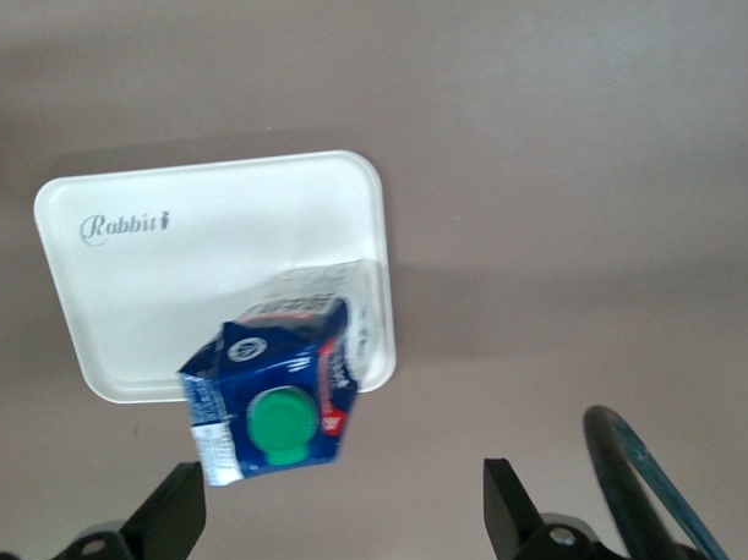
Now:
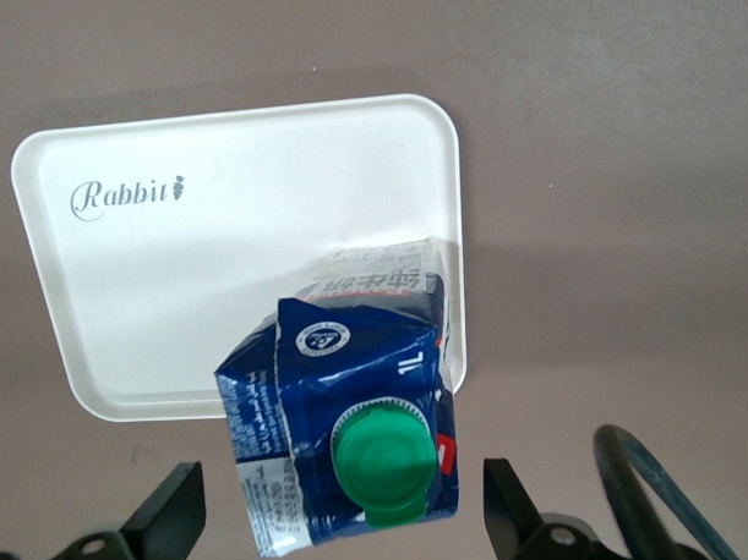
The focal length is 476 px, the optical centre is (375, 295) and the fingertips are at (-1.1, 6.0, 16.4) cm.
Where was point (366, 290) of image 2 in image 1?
[285, 313]
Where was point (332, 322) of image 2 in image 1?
[256, 337]
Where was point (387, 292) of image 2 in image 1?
[296, 316]
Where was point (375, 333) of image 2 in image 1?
[281, 346]
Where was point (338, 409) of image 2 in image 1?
[255, 393]
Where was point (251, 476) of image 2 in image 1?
[201, 435]
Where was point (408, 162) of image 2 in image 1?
[343, 201]
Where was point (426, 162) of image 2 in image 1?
[357, 201]
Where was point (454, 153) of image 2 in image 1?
[379, 195]
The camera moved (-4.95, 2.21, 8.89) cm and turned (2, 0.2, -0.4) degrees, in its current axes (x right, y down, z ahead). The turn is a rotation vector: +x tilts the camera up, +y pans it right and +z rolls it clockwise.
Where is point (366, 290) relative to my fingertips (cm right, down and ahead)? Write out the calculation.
In image 1: (285, 313)
Lens distortion: small
Without the rotation = (285, 313) rotated by (-2, -0.2, 0.4) degrees = (283, 329)
Parallax in x = 283 - 366 = -83 px
Pixels from centre = 283 - 375 = -92 px
Depth = (focal length × move right - pixels from centre × move ahead) / parallax = (476 × (-4.95) - (-92) × 8.89) / (-83) = (-2356.2 - (-817.88)) / (-83) = -1538.32 / (-83) = 18.5 cm
Right of the camera = (x - centre x) × depth / focal length = (366 - 375) × 18.5 / 476 = -0.3 cm
Down from the camera = (y - centre y) × depth / focal length = (290 - 295) × 18.5 / 476 = -0.2 cm
From the fingertips = (right, down, depth) - fingertips = (-0.3, -0.2, 18.5) - (-1.1, 6.0, 16.4) = (0.8, -6.2, 2.1) cm
Between the fingers? no
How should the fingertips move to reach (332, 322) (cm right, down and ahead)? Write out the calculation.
In image 1: (256, 337)
Lens distortion: small
Without the rotation = (256, 337) rotated by (-2, -0.2, 0.4) degrees = (253, 353)
Parallax in x = 253 - 332 = -79 px
Pixels from centre = 253 - 375 = -122 px
Depth = (focal length × move right - pixels from centre × move ahead) / parallax = (476 × (-4.95) - (-122) × 8.89) / (-79) = (-2356.2 - (-1084.58)) / (-79) = -1271.62 / (-79) = 16.1 cm
Right of the camera = (x - centre x) × depth / focal length = (332 - 375) × 16.1 / 476 = -1.5 cm
Down from the camera = (y - centre y) × depth / focal length = (322 - 295) × 16.1 / 476 = 0.9 cm
From the fingertips = (right, down, depth) - fingertips = (-1.5, 0.9, 16.1) - (-1.1, 6.0, 16.4) = (-0.4, -5.1, -0.3) cm
Between the fingers? no
